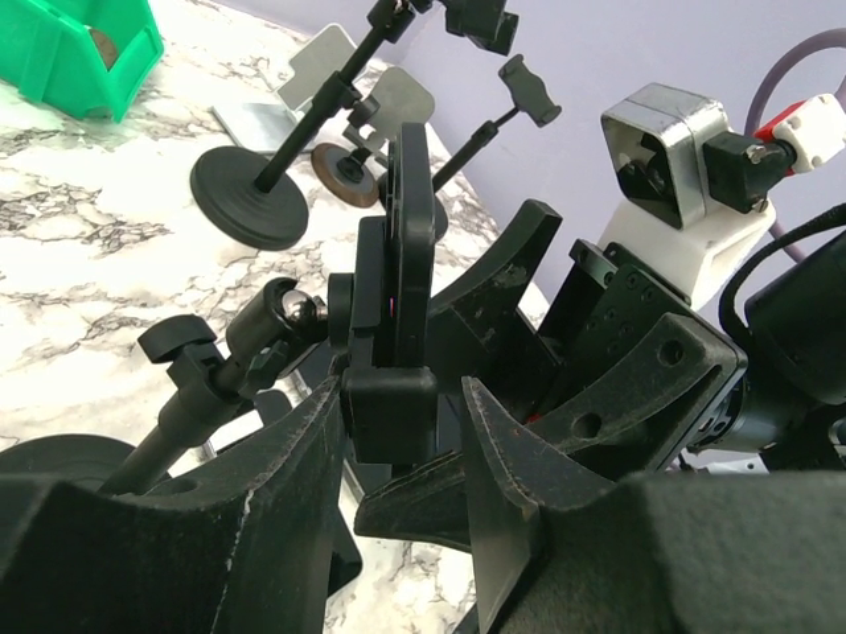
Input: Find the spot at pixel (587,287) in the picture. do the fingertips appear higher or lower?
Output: Lower
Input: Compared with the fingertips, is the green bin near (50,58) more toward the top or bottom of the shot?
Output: Top
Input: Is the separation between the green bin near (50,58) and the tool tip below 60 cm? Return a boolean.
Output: True
